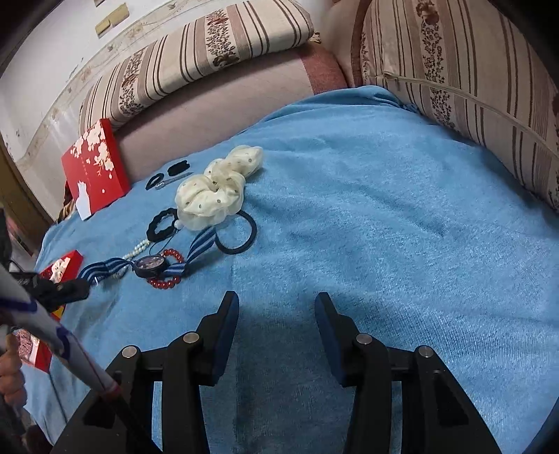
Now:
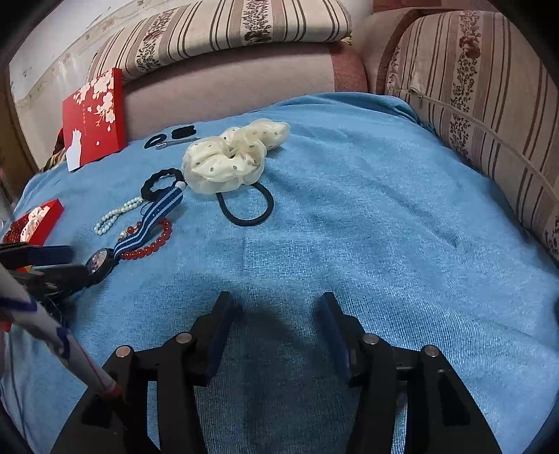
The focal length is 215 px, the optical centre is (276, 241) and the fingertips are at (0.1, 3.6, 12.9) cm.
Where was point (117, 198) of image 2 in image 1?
[128, 242]
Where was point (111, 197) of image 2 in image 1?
[123, 242]
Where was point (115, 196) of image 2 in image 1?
[125, 241]
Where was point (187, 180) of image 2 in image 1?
[181, 220]
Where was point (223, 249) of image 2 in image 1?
[216, 278]
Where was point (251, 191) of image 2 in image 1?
[238, 219]
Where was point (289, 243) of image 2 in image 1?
[270, 264]
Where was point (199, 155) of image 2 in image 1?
[187, 195]
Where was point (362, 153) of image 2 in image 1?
[341, 156]
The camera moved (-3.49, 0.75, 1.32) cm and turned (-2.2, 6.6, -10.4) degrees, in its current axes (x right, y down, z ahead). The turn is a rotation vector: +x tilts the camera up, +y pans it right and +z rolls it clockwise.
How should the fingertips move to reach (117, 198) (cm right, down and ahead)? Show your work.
Same point in image 1: (128, 242)
Lens distortion: too large to triangulate
Depth: about 22.6 cm
Right of the camera: about -21.1 cm
Down from the camera: about -5.7 cm
Offset = (right, down, depth) - fingertips = (-21.1, -5.7, 22.6) - (0.1, 3.6, 12.9) = (-21.2, -9.3, 9.7) cm
Between the fingers? no
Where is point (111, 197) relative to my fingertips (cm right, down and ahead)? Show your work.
Same point in image 1: (123, 242)
Lens distortion: too large to triangulate
Depth: about 22.9 cm
Right of the camera: about -22.7 cm
Down from the camera: about -6.1 cm
Offset = (right, down, depth) - fingertips = (-22.7, -6.1, 22.9) - (0.1, 3.6, 12.9) = (-22.8, -9.7, 10.0) cm
Between the fingers? no
